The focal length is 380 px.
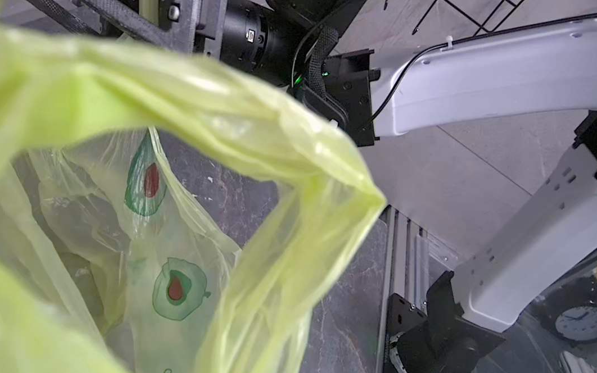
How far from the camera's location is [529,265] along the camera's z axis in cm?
38.3

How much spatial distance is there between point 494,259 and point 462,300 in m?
0.059

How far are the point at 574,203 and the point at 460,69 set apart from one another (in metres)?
0.147

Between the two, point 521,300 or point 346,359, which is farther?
point 346,359

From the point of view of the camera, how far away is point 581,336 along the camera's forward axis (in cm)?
81.0

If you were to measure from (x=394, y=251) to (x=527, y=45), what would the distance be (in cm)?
47.4

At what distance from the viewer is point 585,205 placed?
33.6cm

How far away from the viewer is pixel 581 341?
2.682ft

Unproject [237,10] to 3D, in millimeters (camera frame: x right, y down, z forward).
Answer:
(-46, -119, 273)

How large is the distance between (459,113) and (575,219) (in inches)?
5.24

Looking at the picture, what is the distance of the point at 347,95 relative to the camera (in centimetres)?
31.1

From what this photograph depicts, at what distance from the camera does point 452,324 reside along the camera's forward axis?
1.455 feet

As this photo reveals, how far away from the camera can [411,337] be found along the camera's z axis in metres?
0.511

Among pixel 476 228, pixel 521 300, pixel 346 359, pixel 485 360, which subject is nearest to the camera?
pixel 521 300

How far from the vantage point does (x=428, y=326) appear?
487mm

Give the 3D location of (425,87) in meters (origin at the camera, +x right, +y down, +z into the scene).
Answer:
(0.095, -0.071, 0.307)

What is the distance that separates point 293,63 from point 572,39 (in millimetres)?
186

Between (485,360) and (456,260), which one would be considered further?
(456,260)

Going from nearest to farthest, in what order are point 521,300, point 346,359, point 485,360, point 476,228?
1. point 521,300
2. point 346,359
3. point 485,360
4. point 476,228

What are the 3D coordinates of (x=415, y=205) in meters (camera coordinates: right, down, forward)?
(0.227, 0.036, 0.793)

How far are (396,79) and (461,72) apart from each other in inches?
1.77

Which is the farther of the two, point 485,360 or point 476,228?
point 476,228

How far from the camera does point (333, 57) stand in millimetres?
329
